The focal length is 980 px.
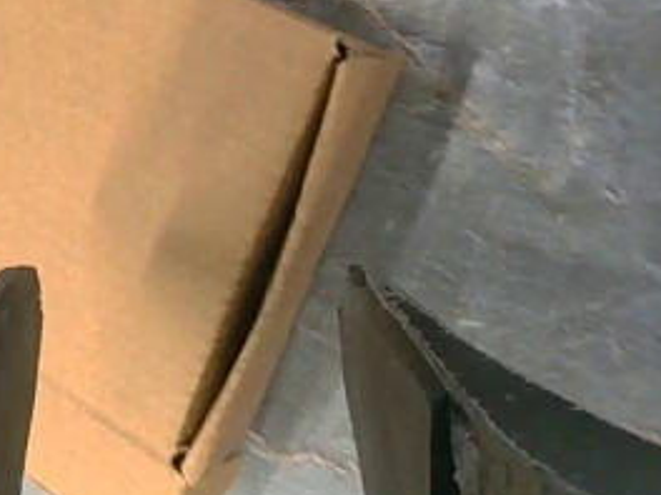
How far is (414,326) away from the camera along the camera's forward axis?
0.393 ft

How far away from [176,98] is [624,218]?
0.075 meters

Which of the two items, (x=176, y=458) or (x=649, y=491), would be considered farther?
(x=176, y=458)

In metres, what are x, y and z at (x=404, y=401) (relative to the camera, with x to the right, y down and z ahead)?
(0.008, 0.016, 0.109)

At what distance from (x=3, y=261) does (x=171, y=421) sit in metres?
0.044

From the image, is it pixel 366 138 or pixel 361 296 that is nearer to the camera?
pixel 361 296

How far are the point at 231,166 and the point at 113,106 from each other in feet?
0.078

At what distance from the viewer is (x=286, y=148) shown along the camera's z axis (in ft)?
0.502

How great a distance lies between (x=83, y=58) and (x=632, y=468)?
116 mm

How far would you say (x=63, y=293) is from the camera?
175 millimetres

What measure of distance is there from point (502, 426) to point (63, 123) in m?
0.105

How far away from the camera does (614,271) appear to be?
16.9 centimetres

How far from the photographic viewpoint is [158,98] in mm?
159

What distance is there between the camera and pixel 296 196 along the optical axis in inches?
6.17

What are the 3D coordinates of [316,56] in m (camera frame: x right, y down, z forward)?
(-0.002, -0.029, 0.148)

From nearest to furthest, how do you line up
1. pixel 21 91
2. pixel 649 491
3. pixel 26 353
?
pixel 649 491 < pixel 26 353 < pixel 21 91

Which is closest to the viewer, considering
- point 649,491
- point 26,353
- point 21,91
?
point 649,491

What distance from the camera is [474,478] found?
0.273ft

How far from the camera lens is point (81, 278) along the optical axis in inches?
6.80

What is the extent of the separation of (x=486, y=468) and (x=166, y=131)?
0.095m

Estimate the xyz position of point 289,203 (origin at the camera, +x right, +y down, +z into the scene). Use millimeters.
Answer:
(-7, -7, 157)

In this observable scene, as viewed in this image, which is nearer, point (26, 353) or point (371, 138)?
point (26, 353)

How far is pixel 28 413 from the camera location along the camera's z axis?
13.6 centimetres
